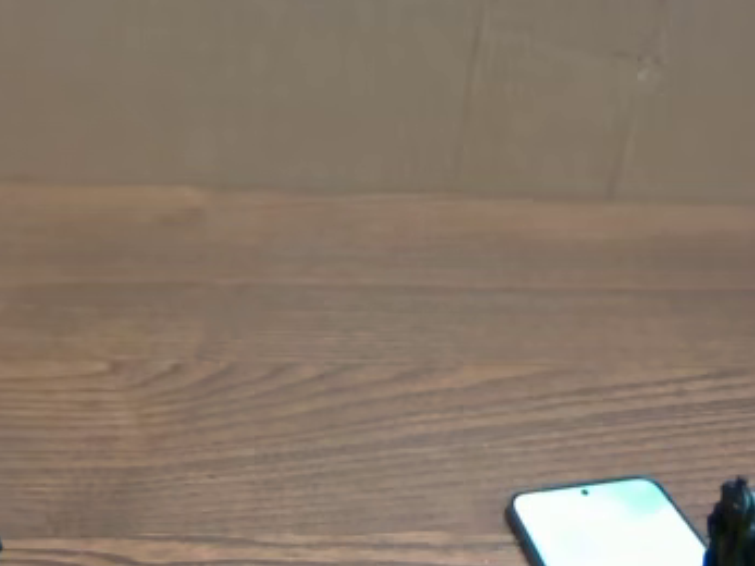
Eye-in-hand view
What is the separation between the fingertips and the phone at column 619, row 562?

24.5 cm

